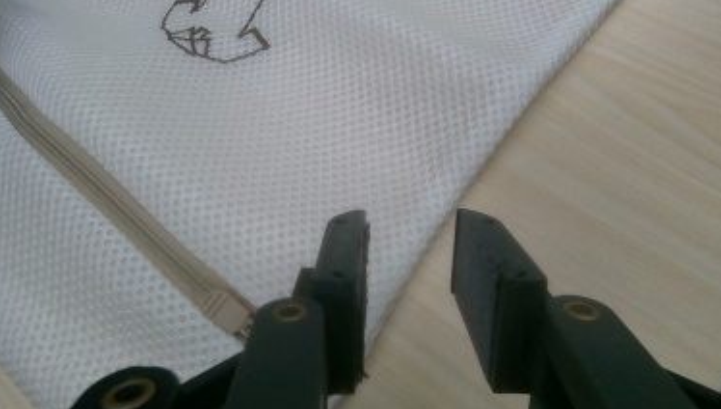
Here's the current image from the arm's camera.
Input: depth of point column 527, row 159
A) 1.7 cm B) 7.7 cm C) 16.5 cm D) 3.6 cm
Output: C) 16.5 cm
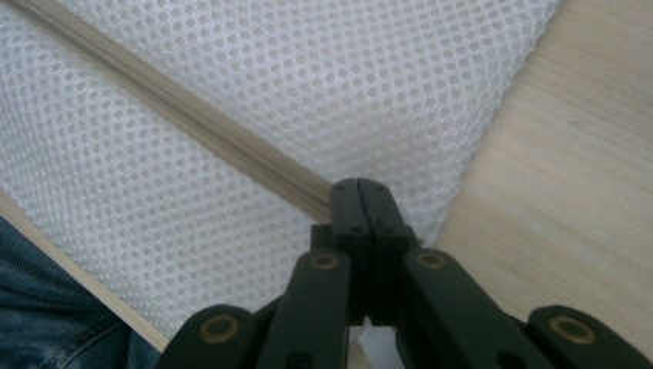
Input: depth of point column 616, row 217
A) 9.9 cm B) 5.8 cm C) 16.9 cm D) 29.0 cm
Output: A) 9.9 cm
